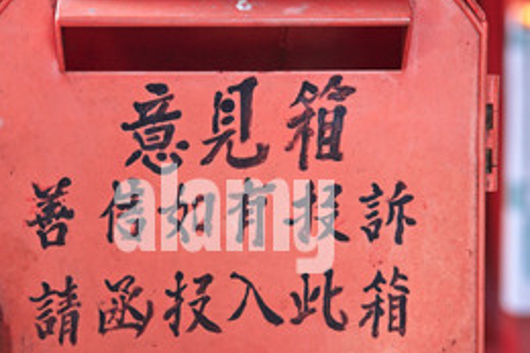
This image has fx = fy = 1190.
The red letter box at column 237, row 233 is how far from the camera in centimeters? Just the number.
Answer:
58.5
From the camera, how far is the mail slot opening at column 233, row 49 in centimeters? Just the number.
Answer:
61.4
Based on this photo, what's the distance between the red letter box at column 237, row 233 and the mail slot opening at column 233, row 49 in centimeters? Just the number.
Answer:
9.9
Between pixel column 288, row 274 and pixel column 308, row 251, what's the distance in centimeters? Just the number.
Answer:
1.5
